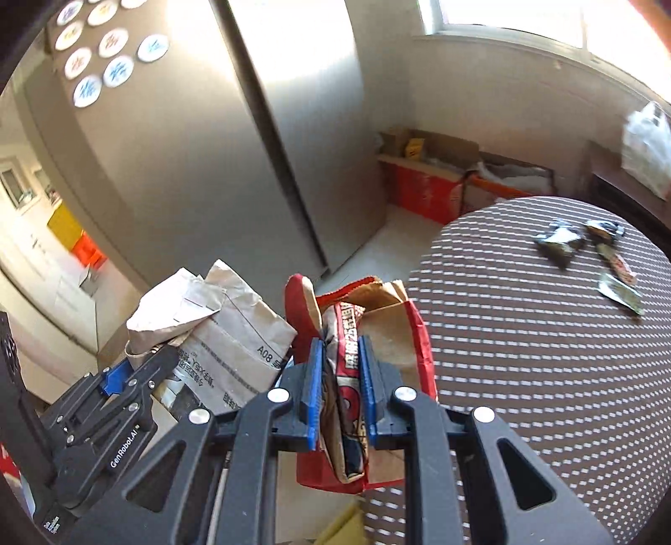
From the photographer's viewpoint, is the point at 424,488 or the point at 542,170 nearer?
the point at 424,488

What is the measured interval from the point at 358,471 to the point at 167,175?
0.697 m

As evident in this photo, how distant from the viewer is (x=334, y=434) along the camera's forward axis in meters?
0.092

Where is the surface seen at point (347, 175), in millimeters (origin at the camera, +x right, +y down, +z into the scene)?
(39, -419, 968)

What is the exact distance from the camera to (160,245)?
0.582m

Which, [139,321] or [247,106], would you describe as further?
[247,106]

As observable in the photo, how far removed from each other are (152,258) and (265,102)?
3.504 feet

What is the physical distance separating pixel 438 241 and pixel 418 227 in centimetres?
109.0

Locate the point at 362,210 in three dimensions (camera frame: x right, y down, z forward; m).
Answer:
(0.115, -0.321, 1.144)

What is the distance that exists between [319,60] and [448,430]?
934 mm

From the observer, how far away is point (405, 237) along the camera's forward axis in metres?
1.264

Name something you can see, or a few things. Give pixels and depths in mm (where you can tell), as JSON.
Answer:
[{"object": "white plastic bag", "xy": [647, 146]}, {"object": "round table", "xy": [524, 335], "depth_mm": 181}]

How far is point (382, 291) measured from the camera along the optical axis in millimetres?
136

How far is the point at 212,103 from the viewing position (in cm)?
48.3

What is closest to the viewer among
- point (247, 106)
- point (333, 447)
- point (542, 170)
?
point (333, 447)

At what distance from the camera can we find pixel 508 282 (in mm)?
217

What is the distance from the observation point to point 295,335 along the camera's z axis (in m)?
0.138

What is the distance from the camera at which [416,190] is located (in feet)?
3.987
